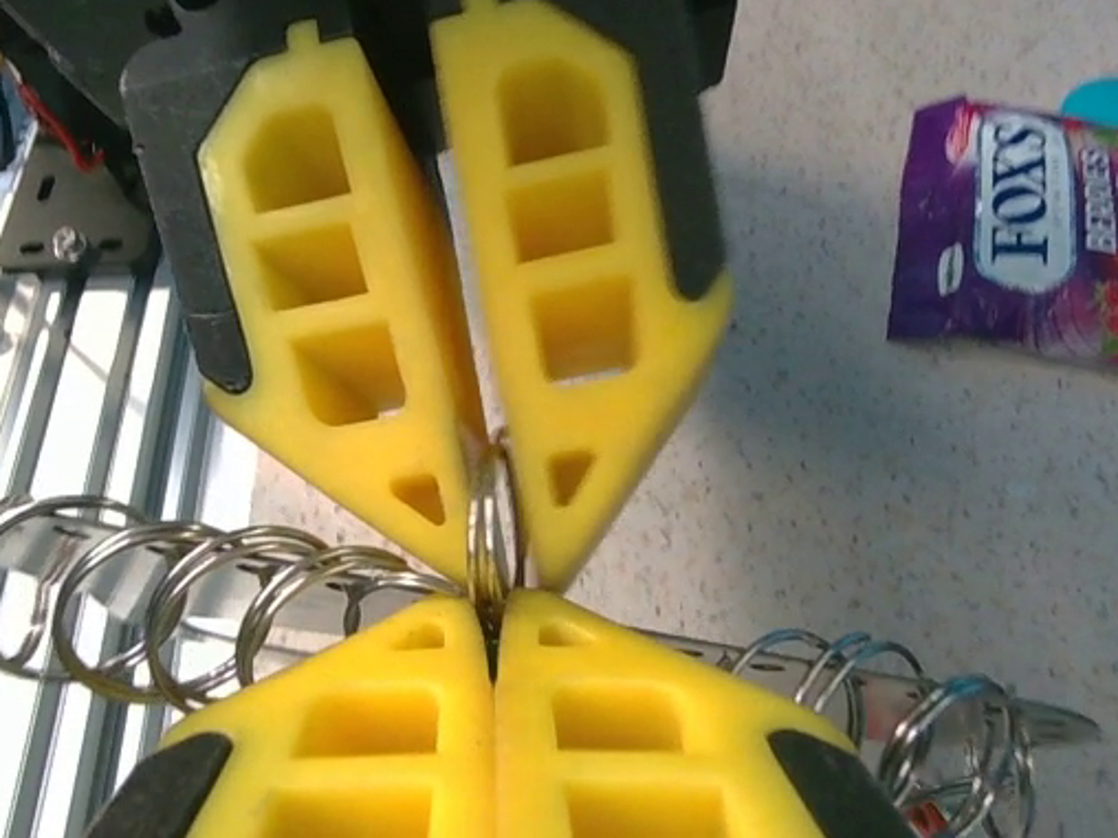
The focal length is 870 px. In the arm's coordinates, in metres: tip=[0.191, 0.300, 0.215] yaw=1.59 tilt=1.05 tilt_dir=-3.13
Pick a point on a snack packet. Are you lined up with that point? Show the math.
Snack packet: pixel (1039, 245)
Spot straight below the gripper: (497, 804)
Gap right in the picture ≈ 0.217 m
Gap up in the picture ≈ 0.187 m
Picture right, in the arm's axes = (cos(yaw), sin(yaw)) = (cos(1.59), sin(1.59)) = (-0.019, 1.000)
Picture up, in the arm's axes = (-sin(yaw), cos(yaw)) = (-1.000, -0.019)
Move = gap right × picture right + gap up × picture up = 0.217 × (-0.019, 1.000) + 0.187 × (-1.000, -0.019) = (-0.191, 0.213) m
Target = tip + move = (0.191, 0.300) + (-0.191, 0.213) = (0.000, 0.513) m
Distance to move = √((-0.191)² + 0.213²) = 0.286 m
Lined up (within 0.02 m)? 0.286 ≥ 0.02, so no
